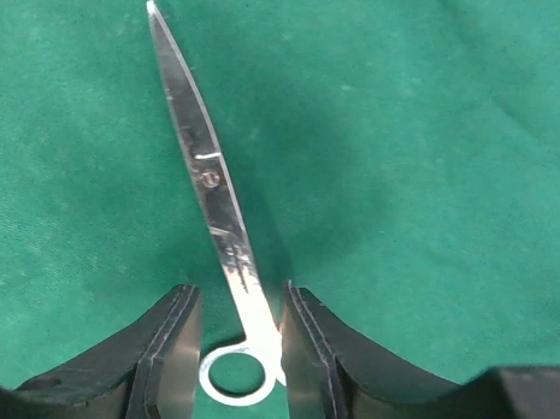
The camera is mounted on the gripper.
<question>Gripper pointing at the scissors seen at (210, 176) with under 5 cm of offset from its axis?</question>
<answer>Yes.</answer>
<question>Distance the end effector must still advance to come level with the cloth seen at (418, 99) (cm)? Digits only.</question>
<answer>2.7</answer>
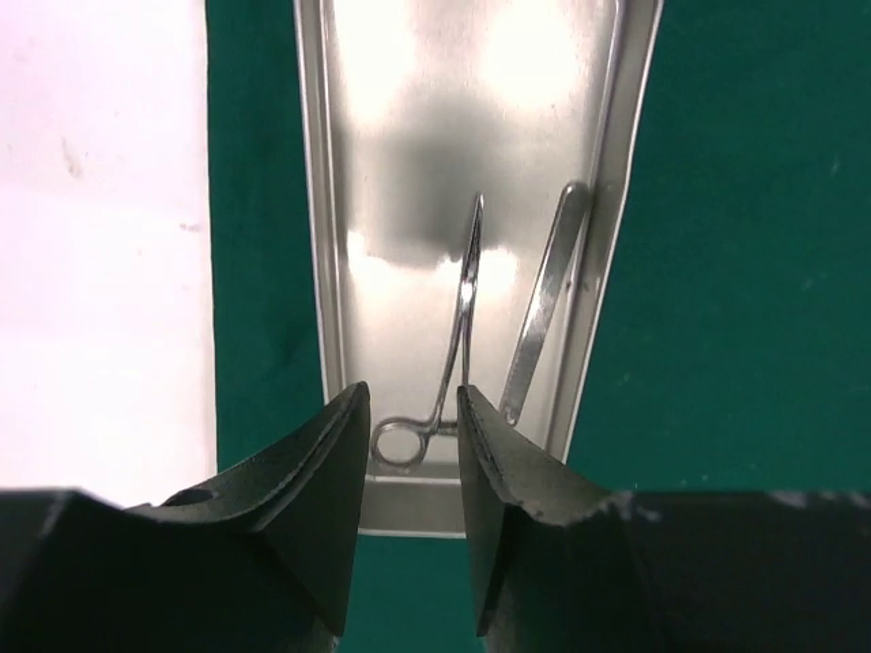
<question>Gripper pointing at the shiny metal tray seen at (440, 101) with under 3.1 cm of offset from its axis?</question>
<answer>No.</answer>
<question>Distance the end effector must still advance to come level with the shiny metal tray seen at (440, 101) (cm)? Digits only.</question>
<answer>7.7</answer>
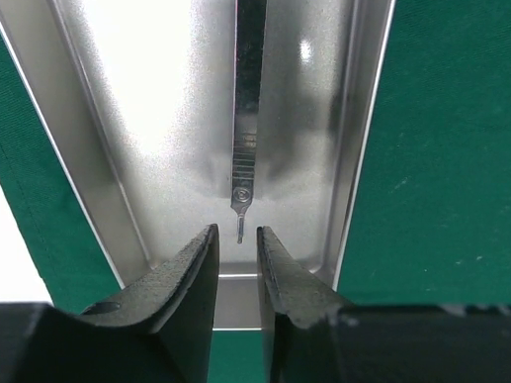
<question>Distance the end effector must still advance to come level with the shiny metal tray seen at (119, 34) (cm)? Digits only.</question>
<answer>2.7</answer>
